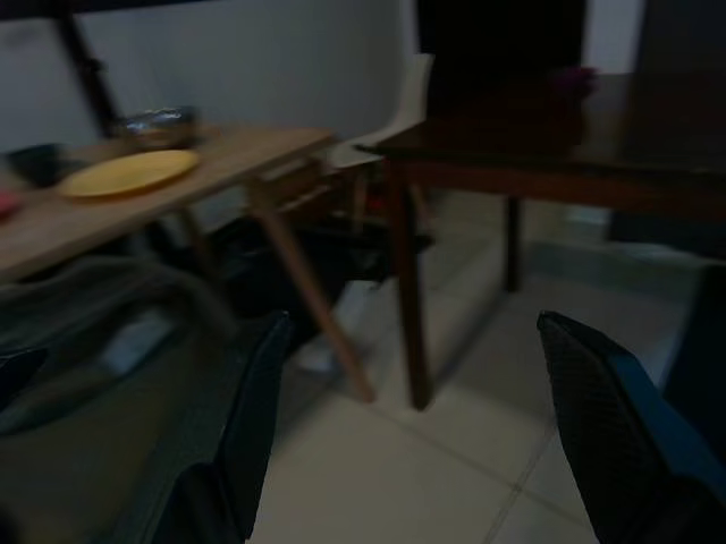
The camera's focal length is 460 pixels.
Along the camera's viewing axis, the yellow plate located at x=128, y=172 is seventy-six centimetres out.
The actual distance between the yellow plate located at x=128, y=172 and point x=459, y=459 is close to eighty-one centimetres.
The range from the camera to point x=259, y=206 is eighty-three centimetres.
